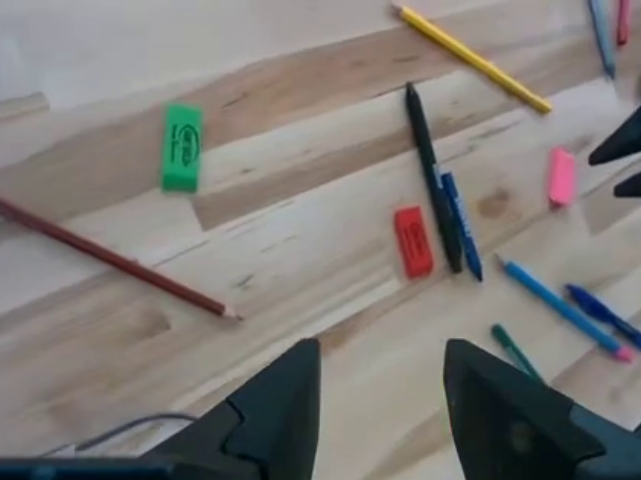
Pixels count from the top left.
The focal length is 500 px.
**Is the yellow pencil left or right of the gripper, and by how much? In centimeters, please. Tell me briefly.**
My estimate is 14.4 cm to the right.

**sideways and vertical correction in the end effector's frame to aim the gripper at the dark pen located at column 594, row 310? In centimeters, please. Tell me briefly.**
Go 20.9 cm to the right and 11.9 cm down.

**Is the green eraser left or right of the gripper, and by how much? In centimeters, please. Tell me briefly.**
My estimate is 10.5 cm to the left.

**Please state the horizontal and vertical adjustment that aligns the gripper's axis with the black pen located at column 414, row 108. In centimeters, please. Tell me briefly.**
Go 3.9 cm to the right and 4.9 cm up.

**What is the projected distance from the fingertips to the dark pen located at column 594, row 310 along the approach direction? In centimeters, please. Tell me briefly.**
I'd say 30.3 cm.

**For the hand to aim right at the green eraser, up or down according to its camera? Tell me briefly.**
Shift up, then it points at the green eraser.

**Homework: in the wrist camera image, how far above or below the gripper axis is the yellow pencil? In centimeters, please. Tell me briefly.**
Shift 5.7 cm up to line up.

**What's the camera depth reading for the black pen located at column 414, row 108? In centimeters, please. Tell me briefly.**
It's roughly 36.0 cm from the lens.

